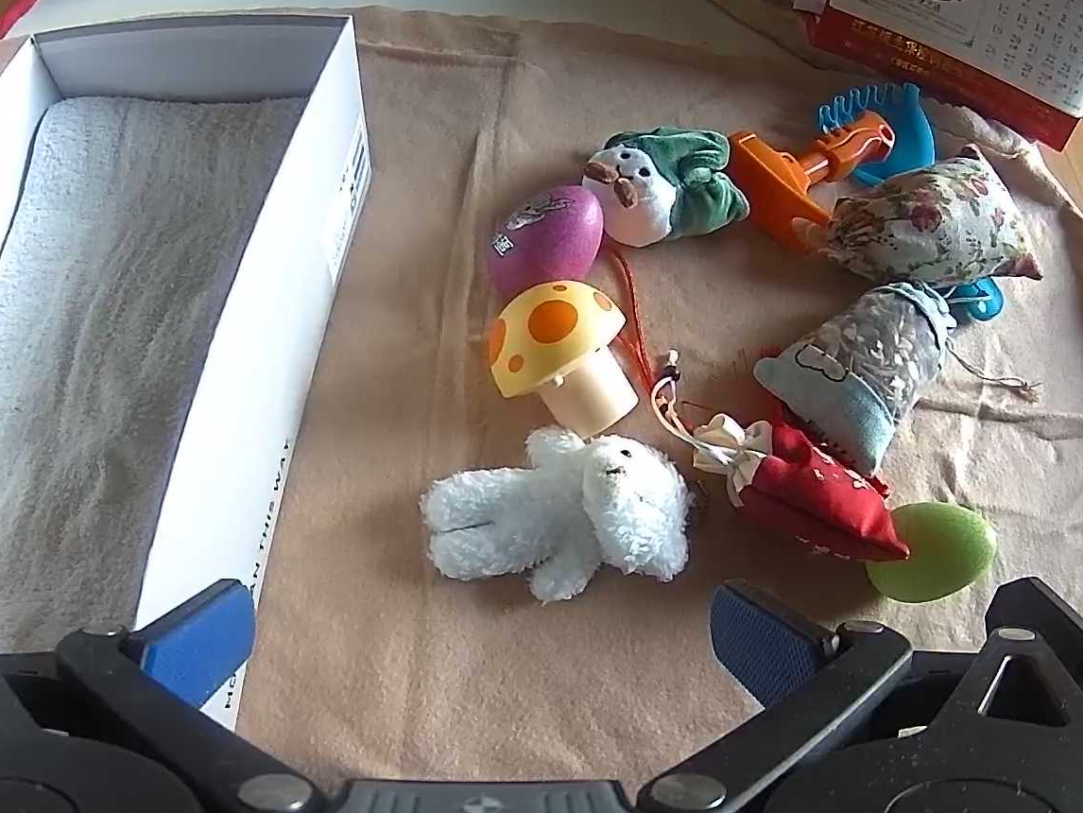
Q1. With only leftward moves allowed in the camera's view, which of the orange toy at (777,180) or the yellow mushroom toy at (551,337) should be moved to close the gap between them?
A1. the orange toy

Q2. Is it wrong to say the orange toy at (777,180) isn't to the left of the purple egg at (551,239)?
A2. no

